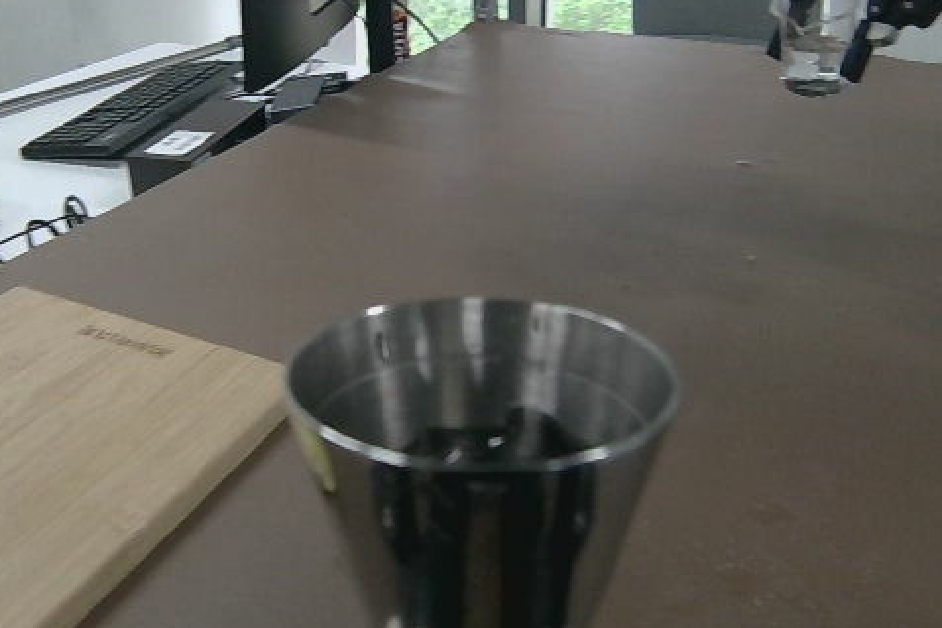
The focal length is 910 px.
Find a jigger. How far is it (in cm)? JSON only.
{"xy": [480, 436], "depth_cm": 12.9}
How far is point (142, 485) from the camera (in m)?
0.445
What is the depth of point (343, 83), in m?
1.347
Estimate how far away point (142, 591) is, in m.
0.405
